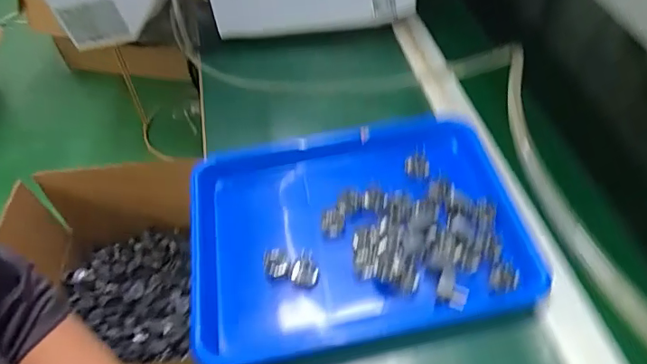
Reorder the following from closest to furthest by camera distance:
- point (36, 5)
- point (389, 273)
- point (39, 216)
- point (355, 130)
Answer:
point (389, 273) → point (355, 130) → point (39, 216) → point (36, 5)

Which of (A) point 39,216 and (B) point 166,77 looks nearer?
(A) point 39,216

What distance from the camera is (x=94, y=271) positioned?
1.16 m

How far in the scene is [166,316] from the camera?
42.44 inches

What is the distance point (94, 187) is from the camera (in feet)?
3.84

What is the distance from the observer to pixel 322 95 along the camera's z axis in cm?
69.7

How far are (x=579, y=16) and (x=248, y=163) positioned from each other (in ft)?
3.79

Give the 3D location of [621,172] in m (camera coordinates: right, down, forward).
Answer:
(0.955, -0.030, 1.568)

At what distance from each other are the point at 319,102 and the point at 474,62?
0.777 ft

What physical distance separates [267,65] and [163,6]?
0.66 meters

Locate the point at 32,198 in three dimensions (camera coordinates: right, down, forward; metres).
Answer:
(-0.659, 0.037, 1.213)

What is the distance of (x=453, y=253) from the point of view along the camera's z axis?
1.652 feet

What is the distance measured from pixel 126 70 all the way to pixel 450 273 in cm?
185.5

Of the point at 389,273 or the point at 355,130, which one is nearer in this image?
the point at 389,273

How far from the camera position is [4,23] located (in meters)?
2.12

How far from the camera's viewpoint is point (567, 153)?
178.9 cm

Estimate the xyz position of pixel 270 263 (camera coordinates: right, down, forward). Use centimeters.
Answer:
(-5.2, 8.1, 51.6)

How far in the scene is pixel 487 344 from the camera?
478 mm

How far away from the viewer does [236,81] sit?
0.73 meters

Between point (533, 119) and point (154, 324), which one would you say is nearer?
point (154, 324)

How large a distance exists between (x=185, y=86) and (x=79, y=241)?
875 mm

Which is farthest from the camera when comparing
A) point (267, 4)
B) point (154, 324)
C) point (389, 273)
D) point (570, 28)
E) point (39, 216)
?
point (570, 28)

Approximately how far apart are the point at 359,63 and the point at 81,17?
0.40 m
